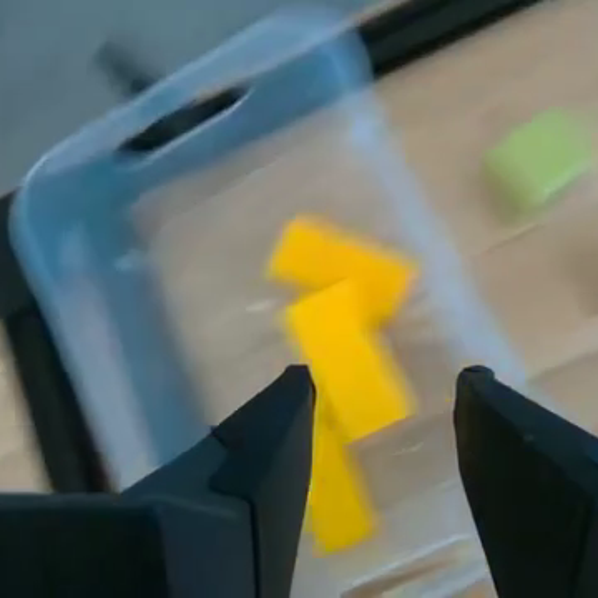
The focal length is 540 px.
A crop window is centered on the green block located at column 537, row 160. To re-center it on the yellow block located at column 338, row 504, which way should it slide, left or right?
left

If your eyes travel up the frame, which of the yellow block located at column 338, row 504 or the green block located at column 537, row 160 is the final one they meet?
the green block

If the wrist camera rolled 180 degrees about its lens axis, on which side of the green block located at column 537, row 160 would the yellow block located at column 338, row 504 appear, right or left?
right

